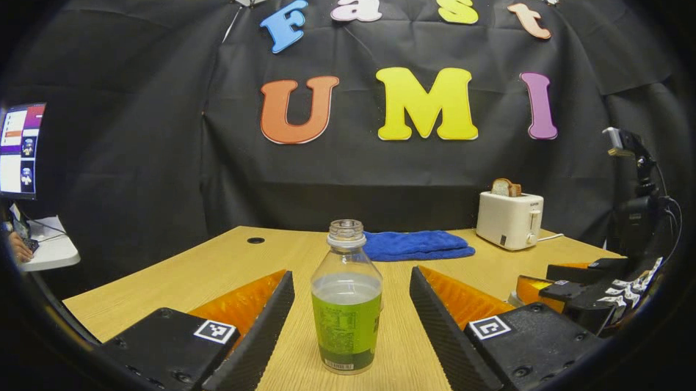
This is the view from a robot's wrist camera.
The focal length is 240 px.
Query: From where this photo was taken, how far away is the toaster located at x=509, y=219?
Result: ~0.487 metres
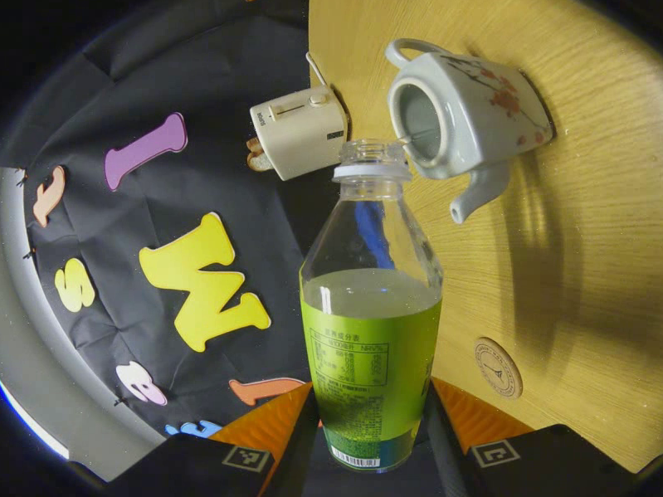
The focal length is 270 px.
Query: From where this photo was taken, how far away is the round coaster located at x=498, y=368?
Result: ~0.240 metres
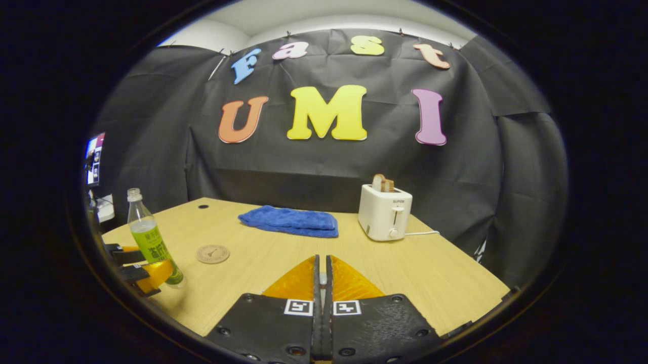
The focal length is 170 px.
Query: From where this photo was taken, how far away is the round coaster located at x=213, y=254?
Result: ~0.297 metres
